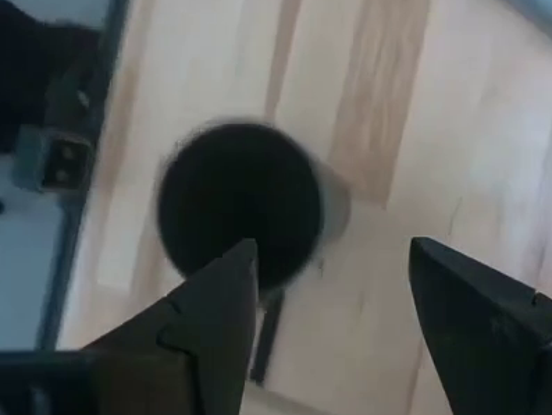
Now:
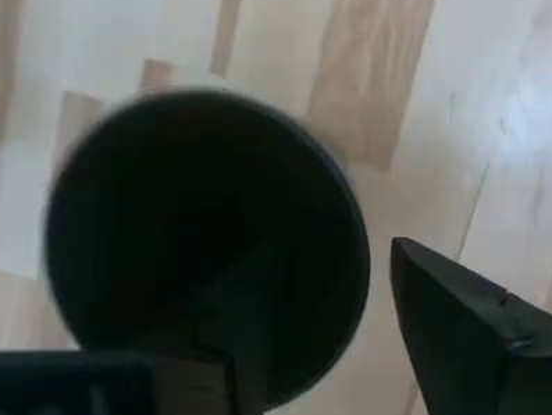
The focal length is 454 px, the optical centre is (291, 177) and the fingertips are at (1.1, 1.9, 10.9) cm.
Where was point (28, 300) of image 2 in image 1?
[121, 311]
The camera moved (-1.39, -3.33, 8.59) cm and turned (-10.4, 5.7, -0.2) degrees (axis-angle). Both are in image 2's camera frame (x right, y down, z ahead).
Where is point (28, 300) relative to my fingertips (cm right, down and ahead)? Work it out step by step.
In image 1: (121, 311)
Lens distortion: small
With the camera's turn undone = (121, 311) rotated by (10.4, -5.7, 0.2) degrees = (74, 228)
Shift in y = 228 − 300 = -72 px
Pixels from centre = 228 − 177 = 51 px
Depth = (focal length × move down − pixels from centre × move ahead) / shift = (454 × (-3.33) − 51 × 8.59) / (-72) = (-1511.82 − 438.09) / (-72) = -1949.91 / (-72) = 27.1 cm
Right of the camera ≈ -15.9 cm
Down from the camera ≈ 7.4 cm
Offset = (right, down, depth) − fingertips = (-15.9, 7.4, 27.1) − (1.1, 1.9, 10.9) = (-17.0, 5.5, 16.2) cm
Between the fingers? no
